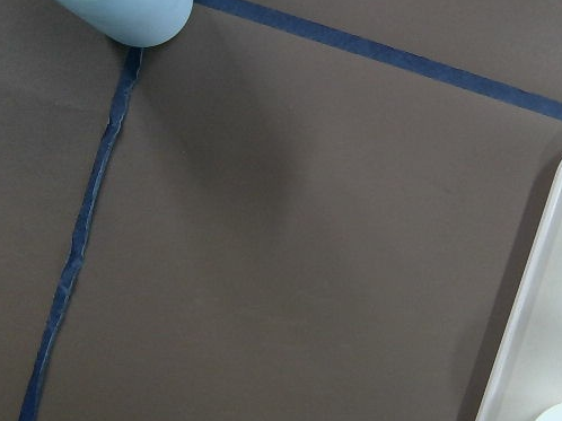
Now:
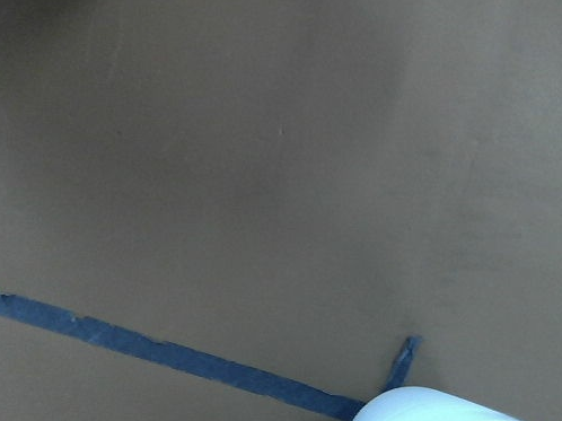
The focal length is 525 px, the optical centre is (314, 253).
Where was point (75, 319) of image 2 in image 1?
out of view
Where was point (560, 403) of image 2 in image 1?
out of view
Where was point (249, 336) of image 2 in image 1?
out of view
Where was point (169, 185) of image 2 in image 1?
out of view
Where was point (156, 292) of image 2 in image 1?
out of view
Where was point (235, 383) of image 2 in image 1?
out of view
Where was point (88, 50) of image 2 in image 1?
out of view
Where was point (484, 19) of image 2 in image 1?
out of view
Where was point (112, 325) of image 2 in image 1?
out of view
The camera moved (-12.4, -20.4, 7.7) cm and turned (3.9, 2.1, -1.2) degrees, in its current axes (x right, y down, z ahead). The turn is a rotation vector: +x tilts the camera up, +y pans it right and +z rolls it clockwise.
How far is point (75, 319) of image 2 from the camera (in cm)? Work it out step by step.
In image 1: out of view, so can't triangulate
Estimated depth ≈ 21.2 cm
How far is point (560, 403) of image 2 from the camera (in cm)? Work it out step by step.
In image 1: out of view, so can't triangulate
Estimated depth ≈ 22.8 cm
